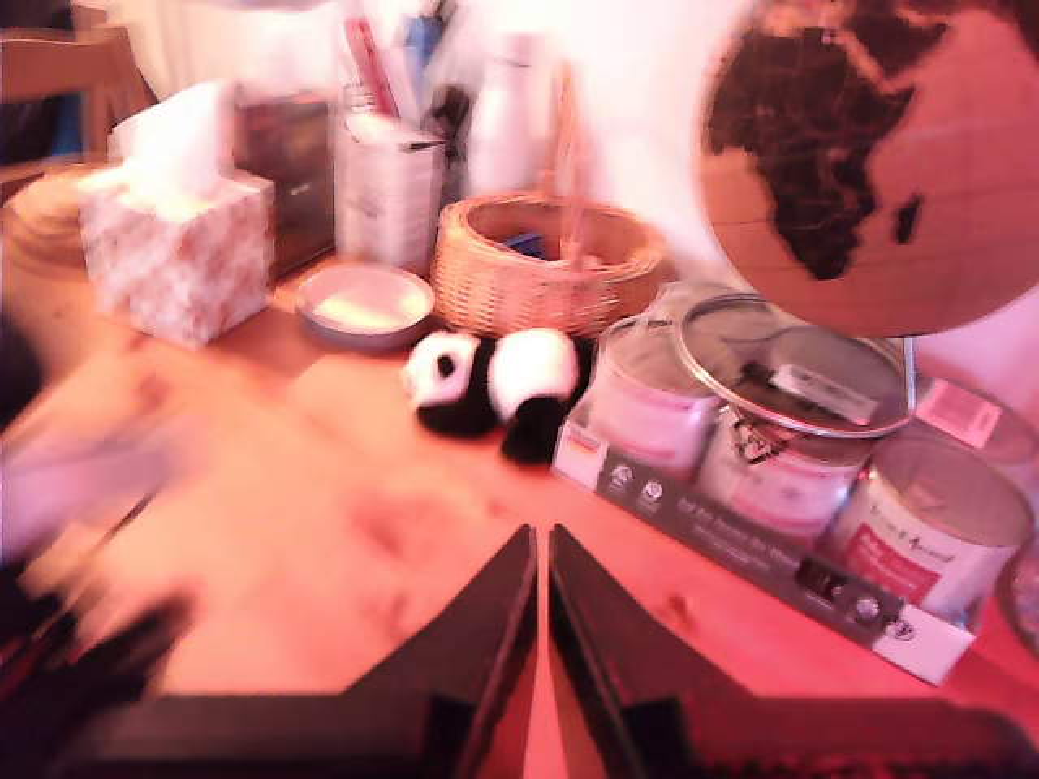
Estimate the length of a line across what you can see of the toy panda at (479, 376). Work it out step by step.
True size ≈ 14.4 cm
Endpoints: (412, 354), (572, 407)
Size in pixels = √((572 − 412)² + (407 − 354)²) = 169 px
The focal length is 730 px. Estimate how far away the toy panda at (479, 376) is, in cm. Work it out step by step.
Distance from the camera = focal length × true size ÷ size in pixels = 730 × 14.4 ÷ 169 = 62.2 cm
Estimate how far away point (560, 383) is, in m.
0.606
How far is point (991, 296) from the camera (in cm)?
42.0
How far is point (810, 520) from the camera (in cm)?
50.8
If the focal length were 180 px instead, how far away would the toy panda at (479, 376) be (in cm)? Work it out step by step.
Distance from the camera = focal length × true size ÷ size in pixels = 180 × 14.4 ÷ 169 = 15.3 cm
